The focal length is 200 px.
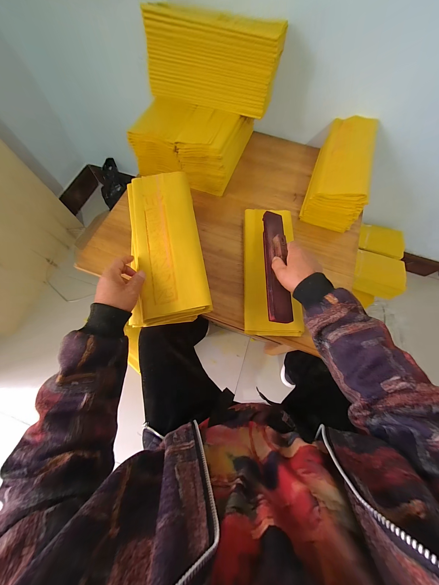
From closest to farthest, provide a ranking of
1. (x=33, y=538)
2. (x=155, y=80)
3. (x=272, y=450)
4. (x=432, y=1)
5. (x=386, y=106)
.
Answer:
(x=33, y=538), (x=272, y=450), (x=155, y=80), (x=432, y=1), (x=386, y=106)

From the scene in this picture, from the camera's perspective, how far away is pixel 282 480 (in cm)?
21.3

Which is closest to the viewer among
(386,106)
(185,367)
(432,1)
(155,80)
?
(185,367)

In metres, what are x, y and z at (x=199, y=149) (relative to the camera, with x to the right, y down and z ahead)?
(-0.049, -0.347, 0.485)

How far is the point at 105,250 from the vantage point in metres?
0.513

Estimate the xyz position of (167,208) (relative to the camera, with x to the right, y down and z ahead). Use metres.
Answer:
(-0.108, -0.174, 0.411)

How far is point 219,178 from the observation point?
0.529m

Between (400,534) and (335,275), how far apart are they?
0.454m

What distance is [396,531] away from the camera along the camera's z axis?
0.402 feet

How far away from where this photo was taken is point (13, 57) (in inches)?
29.14

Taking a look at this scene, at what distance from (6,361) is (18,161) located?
863mm

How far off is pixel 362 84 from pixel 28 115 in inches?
59.25

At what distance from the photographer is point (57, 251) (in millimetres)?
980

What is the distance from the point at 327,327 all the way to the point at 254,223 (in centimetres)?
32.0

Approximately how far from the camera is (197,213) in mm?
556

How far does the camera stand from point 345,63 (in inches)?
38.41

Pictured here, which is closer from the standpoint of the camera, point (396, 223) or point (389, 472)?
point (389, 472)

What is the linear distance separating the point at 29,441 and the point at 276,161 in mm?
836

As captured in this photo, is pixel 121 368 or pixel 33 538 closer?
pixel 33 538

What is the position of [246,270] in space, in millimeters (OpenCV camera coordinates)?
(64, -53, 480)

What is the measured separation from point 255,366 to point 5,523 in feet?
2.498

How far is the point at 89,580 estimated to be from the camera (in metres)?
0.141

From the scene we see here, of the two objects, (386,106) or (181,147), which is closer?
(181,147)
